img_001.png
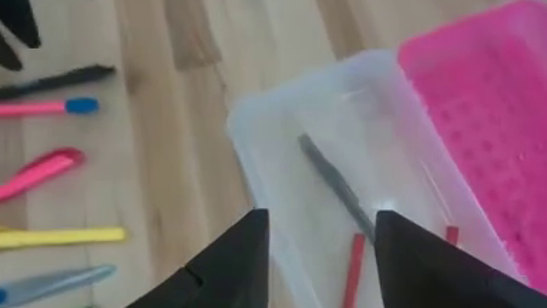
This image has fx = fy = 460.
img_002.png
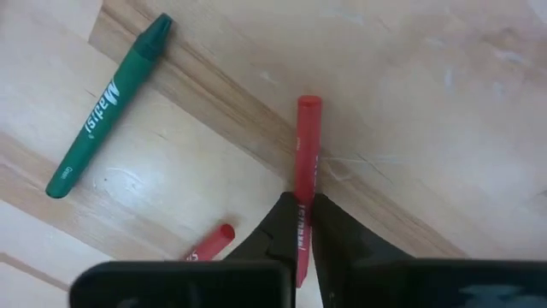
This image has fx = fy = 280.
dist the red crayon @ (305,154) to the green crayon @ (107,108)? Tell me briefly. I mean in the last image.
Just about 2.6 inches.

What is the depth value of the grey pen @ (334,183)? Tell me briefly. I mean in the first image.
The grey pen @ (334,183) sits about 13.5 inches away.

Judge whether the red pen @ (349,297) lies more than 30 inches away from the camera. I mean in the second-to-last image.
No.

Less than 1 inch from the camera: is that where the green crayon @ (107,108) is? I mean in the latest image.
No.

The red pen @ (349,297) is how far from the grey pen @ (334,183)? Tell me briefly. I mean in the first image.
My estimate is 3.2 inches.

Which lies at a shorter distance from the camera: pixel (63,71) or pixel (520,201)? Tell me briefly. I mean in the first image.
pixel (520,201)

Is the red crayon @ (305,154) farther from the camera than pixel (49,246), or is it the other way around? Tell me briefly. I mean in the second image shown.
Looks like pixel (49,246).

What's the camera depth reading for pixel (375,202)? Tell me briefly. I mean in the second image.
About 4.2 inches.

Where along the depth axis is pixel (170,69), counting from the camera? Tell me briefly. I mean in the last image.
3.5 inches.

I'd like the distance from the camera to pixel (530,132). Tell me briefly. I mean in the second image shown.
Pixel (530,132) sits about 3.6 inches away.

